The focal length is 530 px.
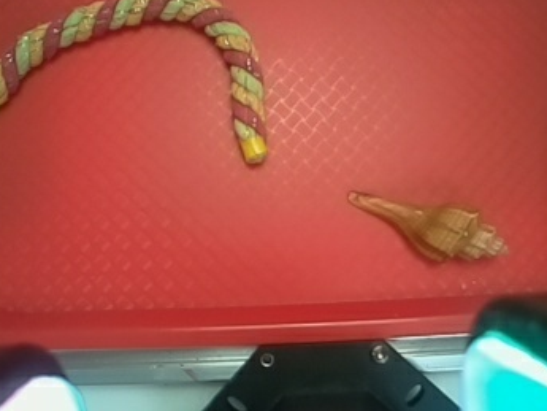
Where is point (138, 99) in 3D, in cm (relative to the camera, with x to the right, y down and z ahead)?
(-7.7, -6.0, 29.6)

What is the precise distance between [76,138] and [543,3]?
285mm

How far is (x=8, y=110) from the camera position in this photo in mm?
296

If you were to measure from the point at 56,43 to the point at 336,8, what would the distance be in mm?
161

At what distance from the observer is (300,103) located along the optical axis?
29.7 centimetres

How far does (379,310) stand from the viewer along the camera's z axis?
28.2 centimetres

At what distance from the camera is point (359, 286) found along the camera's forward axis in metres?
0.29

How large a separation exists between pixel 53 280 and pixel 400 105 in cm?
21.9

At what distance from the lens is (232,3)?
300 mm

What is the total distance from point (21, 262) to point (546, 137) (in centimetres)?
30.7

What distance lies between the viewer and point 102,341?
27.9 centimetres

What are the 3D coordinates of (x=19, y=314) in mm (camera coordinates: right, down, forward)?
(-141, 61, 289)

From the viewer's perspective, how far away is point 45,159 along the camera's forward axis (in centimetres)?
29.4

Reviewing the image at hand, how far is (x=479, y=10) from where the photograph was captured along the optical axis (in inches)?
11.81

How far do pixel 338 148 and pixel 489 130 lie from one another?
0.09 m

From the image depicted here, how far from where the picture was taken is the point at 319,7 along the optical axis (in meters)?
0.30

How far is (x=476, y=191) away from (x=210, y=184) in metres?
0.15

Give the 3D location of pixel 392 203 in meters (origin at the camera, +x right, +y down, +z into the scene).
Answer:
(0.065, -0.001, 0.285)
